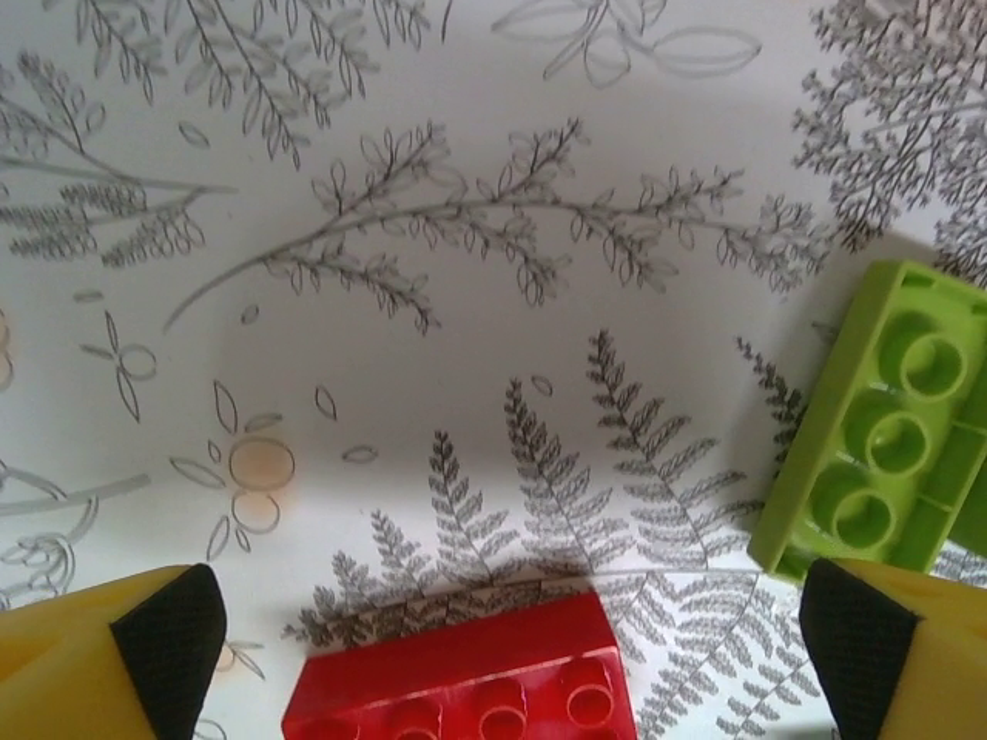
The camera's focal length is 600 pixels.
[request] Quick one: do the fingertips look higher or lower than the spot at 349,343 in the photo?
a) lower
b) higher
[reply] a)
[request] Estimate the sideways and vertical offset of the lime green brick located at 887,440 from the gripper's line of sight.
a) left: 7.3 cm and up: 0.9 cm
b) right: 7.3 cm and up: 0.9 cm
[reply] b)
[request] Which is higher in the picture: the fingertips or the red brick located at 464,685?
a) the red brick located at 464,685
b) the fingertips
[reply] b)
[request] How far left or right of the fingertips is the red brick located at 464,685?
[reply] left: 0.8 cm
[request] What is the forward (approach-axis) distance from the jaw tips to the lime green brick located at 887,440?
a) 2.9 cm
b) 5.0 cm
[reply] a)
